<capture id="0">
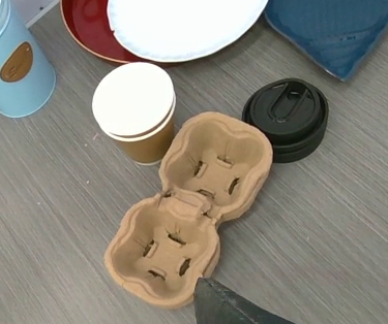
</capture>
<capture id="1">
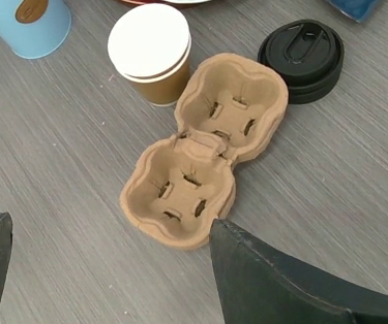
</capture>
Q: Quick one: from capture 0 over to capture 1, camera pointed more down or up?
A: down
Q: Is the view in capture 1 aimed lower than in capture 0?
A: yes
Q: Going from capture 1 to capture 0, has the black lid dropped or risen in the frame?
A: dropped
